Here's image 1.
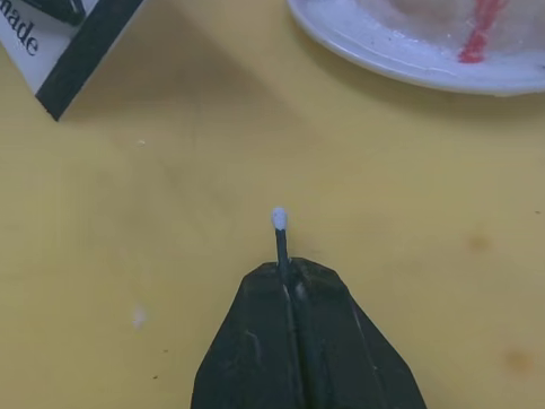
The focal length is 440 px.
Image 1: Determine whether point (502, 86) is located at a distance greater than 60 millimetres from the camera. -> yes
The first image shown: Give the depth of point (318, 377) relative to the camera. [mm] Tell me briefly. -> Approximately 64 millimetres.
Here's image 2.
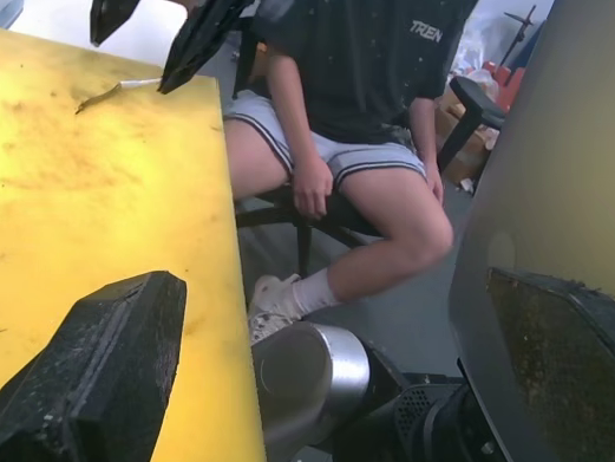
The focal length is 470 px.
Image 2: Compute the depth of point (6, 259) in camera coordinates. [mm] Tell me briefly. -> 172 millimetres, roughly.
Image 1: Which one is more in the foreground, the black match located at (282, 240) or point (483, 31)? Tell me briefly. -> The black match located at (282, 240), I think.
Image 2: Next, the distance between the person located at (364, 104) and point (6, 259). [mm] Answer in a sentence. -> I'd say 865 millimetres.
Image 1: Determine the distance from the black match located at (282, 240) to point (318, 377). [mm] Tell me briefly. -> Estimated: 48 millimetres.
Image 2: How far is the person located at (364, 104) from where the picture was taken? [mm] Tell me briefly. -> 962 millimetres or so.
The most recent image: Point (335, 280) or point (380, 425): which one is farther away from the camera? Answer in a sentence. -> It would be point (335, 280).
